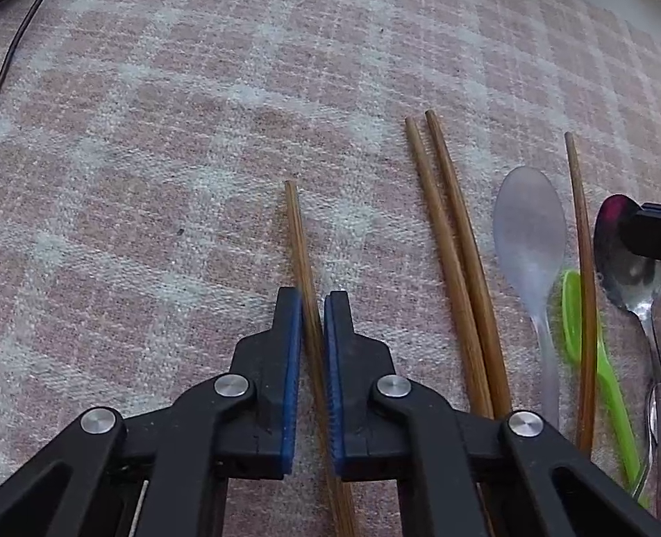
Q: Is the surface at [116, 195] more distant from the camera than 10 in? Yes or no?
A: no
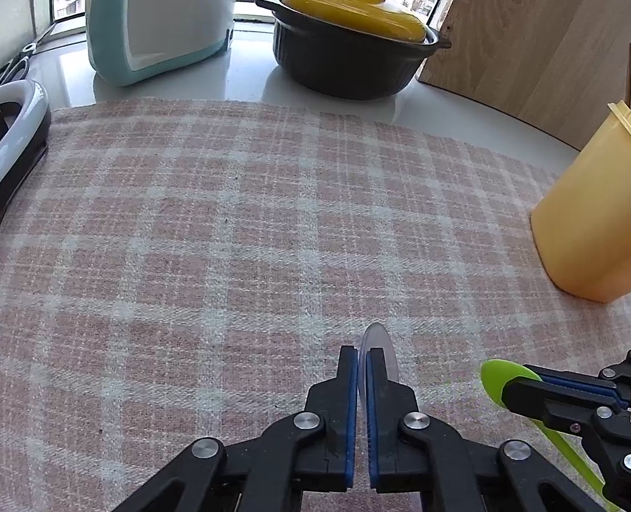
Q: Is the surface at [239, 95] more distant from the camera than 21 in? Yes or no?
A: no
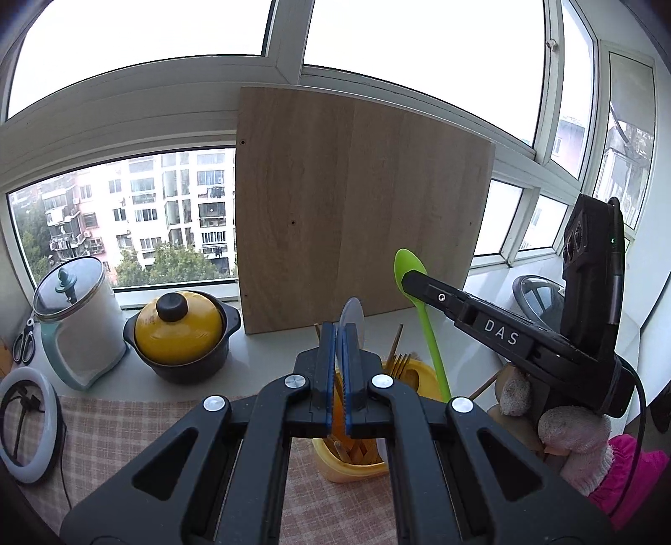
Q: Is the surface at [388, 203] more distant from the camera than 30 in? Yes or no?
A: no
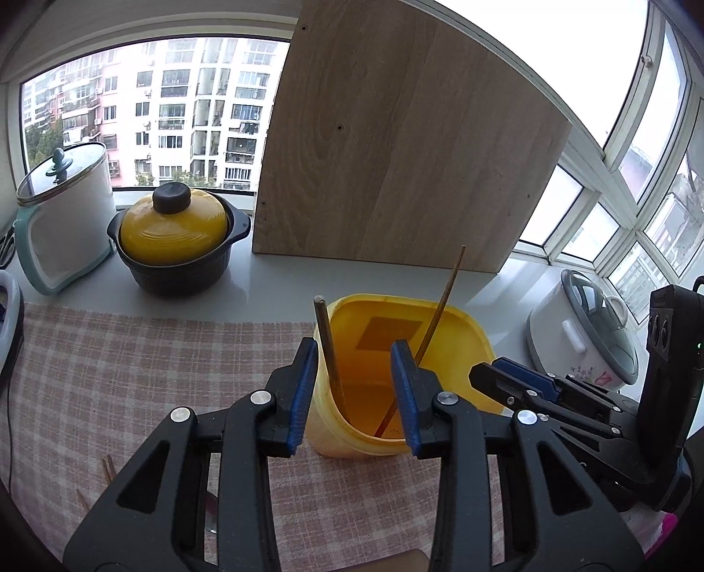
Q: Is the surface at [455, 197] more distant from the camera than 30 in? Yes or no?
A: no
